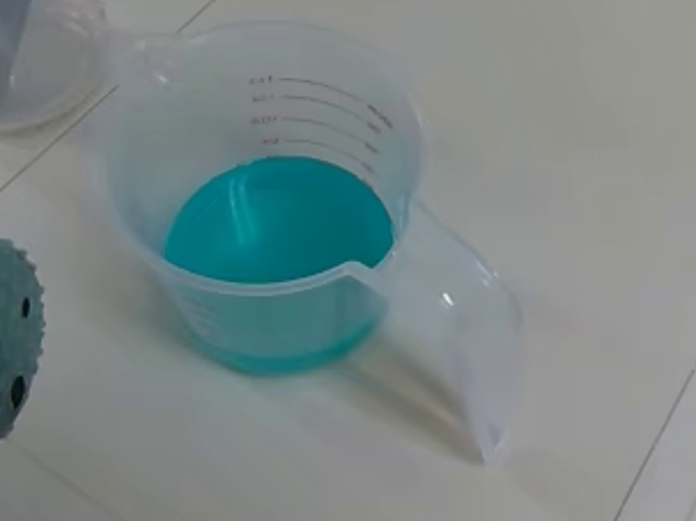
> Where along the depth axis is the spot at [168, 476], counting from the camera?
31.1 cm
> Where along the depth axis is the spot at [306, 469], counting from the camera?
31.2 cm
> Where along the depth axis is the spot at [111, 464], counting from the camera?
31.3 cm
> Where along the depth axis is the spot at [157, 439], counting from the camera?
31.7 cm
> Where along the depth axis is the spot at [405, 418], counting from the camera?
32.0 cm
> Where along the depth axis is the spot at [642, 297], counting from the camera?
34.4 cm
